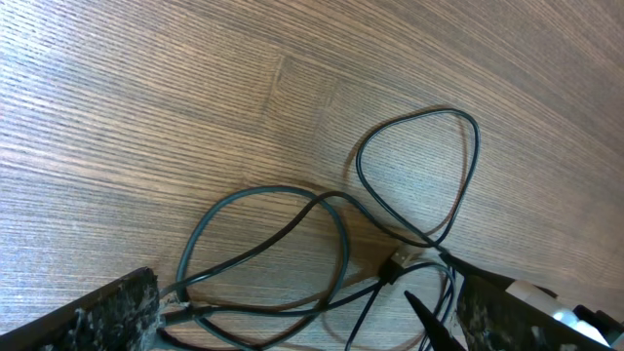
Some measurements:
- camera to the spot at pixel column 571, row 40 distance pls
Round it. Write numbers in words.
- Twenty-seven centimetres.
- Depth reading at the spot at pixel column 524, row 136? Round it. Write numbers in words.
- Twenty-eight centimetres.
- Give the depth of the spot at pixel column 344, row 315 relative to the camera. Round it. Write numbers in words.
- Twenty-five centimetres.
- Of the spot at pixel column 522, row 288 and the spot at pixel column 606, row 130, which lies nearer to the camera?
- The spot at pixel column 522, row 288.
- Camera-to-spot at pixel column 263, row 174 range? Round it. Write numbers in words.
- Twenty centimetres.
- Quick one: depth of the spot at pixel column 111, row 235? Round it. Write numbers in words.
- Seventeen centimetres.
